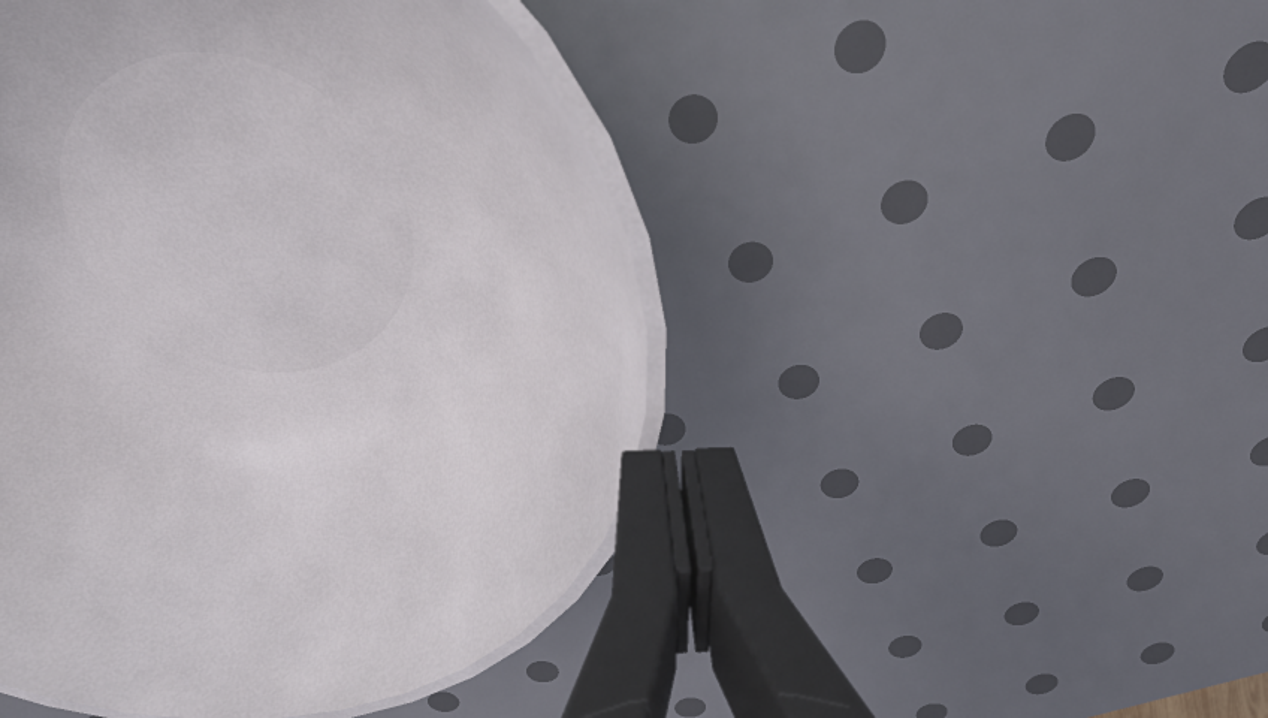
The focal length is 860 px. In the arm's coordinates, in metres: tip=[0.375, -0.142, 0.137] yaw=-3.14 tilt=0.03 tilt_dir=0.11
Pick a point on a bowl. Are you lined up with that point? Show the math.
Bowl: at (304, 350)
Where the gripper would land: (659, 276)
Error right in the picture: about -0.083 m
Error up in the picture: about -0.016 m
Picture right, in the arm's axes = (cos(yaw), sin(yaw)) = (cos(-3.14), sin(-3.14)) = (-1.000, -0.002)
Picture up, in the arm's axes = (-sin(yaw), cos(yaw)) = (0.002, -1.000)
Move = error right * picture right + error up * picture up = -0.083 * (-1.000, -0.002) + (-0.016) * (0.002, -1.000) = (0.083, 0.016) m
Goal = tip + move = (0.375, -0.142) + (0.083, 0.016) = (0.458, -0.126) m
Length of the move = sqrt(0.083^2 + 0.016^2) = 0.085 m
Lined up (within 0.02 m)? 0.085 >= 0.02, so no
